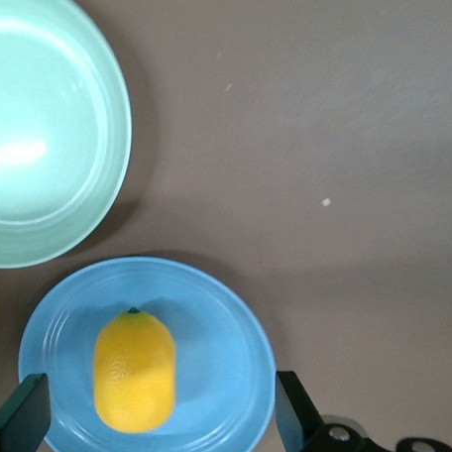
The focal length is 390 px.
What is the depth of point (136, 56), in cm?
26.7
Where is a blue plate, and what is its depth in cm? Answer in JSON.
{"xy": [226, 367], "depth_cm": 29.6}
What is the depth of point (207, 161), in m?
0.278
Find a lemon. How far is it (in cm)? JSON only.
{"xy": [136, 349], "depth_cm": 25.4}
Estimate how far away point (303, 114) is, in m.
0.266
